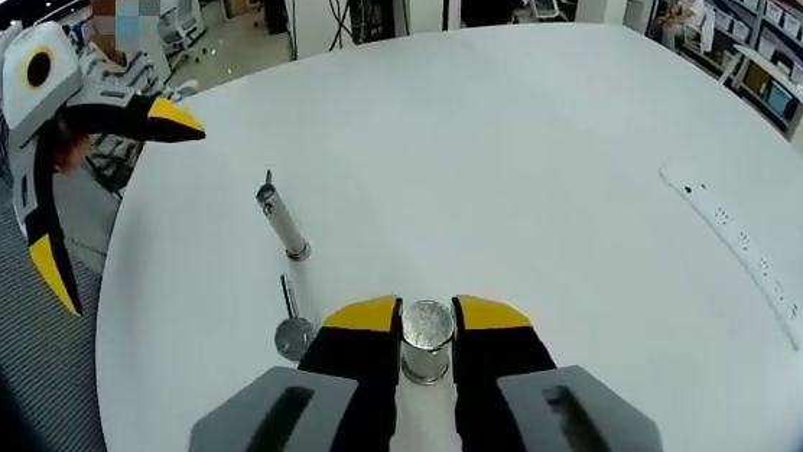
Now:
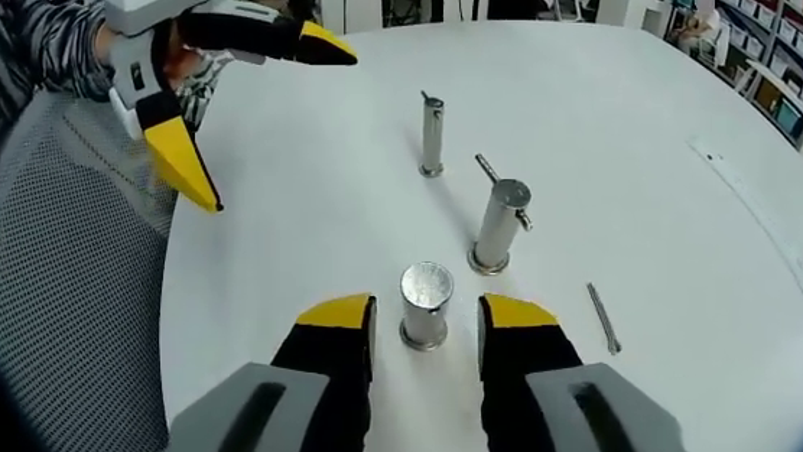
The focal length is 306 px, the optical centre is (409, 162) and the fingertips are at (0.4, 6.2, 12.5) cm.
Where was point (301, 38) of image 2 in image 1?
[149, 120]
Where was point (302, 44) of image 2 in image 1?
[153, 125]
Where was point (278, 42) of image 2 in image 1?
[136, 124]
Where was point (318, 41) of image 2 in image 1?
[165, 120]
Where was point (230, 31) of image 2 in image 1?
[98, 117]
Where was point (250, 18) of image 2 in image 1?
[108, 104]
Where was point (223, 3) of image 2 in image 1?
[90, 91]
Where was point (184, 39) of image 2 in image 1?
[69, 128]
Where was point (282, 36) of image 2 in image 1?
[136, 119]
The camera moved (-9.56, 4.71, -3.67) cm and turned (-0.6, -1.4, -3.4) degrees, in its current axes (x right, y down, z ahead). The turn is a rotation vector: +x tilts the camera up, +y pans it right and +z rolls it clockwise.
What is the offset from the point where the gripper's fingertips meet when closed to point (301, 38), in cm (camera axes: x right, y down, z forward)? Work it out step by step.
In image 1: (149, 120)
Lens distortion: too large to triangulate
Estimated depth ≈ 19.4 cm
Right of the camera ≈ -7.7 cm
Down from the camera ≈ -8.8 cm
From the fingertips = (right, down, depth) − fingertips = (-7.7, -8.8, 19.4) − (0.4, 6.2, 12.5) = (-8.1, -15.0, 6.9) cm
Between the fingers? no
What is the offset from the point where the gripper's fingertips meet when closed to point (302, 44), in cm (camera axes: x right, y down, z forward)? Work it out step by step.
In image 1: (153, 125)
Lens distortion: too large to triangulate
Estimated depth ≈ 19.7 cm
Right of the camera ≈ -7.6 cm
Down from the camera ≈ -8.4 cm
From the fingertips = (right, down, depth) − fingertips = (-7.6, -8.4, 19.7) − (0.4, 6.2, 12.5) = (-8.0, -14.6, 7.2) cm
Between the fingers? no
